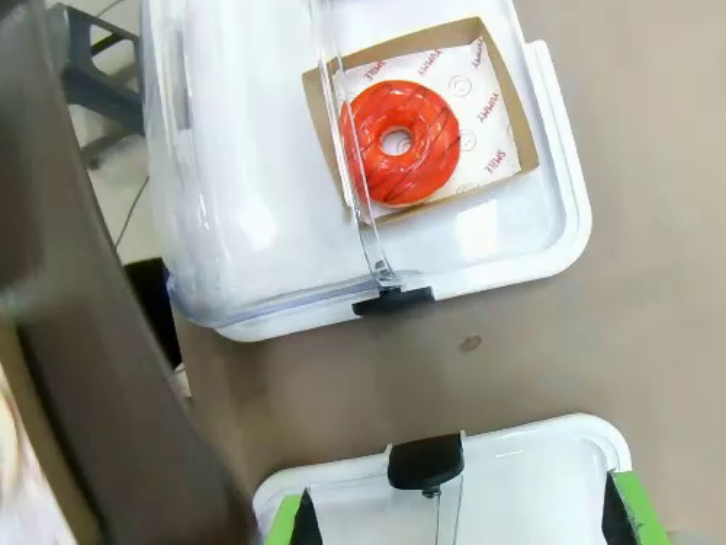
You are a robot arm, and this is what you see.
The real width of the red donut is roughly 7.0 cm.
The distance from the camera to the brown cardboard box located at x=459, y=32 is 35.9 cm.
